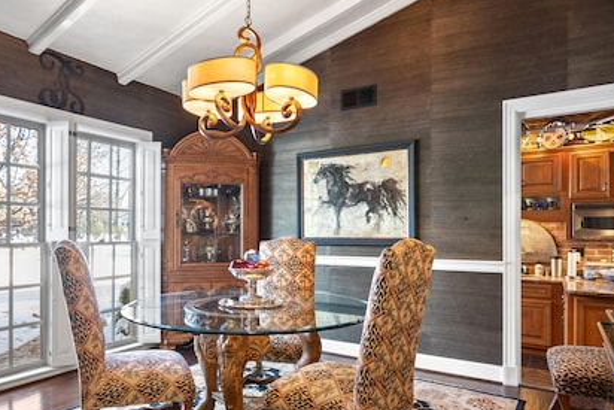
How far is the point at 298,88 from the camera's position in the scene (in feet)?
8.08

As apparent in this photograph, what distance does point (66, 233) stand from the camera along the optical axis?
142 inches

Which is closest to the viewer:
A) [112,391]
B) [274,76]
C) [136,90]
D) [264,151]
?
[112,391]

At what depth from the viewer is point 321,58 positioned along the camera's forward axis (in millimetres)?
4880

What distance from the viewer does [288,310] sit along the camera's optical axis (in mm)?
2414

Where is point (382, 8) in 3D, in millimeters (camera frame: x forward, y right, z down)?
(4435, 674, -1827)

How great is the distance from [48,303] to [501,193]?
392cm

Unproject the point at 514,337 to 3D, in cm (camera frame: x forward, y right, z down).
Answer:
(378, 166, 108)

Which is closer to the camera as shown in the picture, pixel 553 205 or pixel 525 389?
pixel 525 389

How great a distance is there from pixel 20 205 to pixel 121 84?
1.50 m

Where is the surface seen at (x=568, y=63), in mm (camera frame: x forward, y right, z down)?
(3755, 1961, -1063)

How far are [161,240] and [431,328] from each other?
2.69 metres

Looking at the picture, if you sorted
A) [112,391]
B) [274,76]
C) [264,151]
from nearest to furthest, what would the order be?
[112,391], [274,76], [264,151]

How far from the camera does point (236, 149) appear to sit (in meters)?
4.71

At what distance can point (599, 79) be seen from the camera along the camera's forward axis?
3641 millimetres

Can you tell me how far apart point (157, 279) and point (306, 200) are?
1.76m

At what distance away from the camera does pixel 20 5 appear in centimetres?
309

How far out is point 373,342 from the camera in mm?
1812

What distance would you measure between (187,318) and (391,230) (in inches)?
102

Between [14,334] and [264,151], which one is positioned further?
[264,151]

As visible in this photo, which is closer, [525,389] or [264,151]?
[525,389]

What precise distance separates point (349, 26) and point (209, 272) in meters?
2.83

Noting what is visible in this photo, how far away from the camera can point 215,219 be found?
15.4 ft
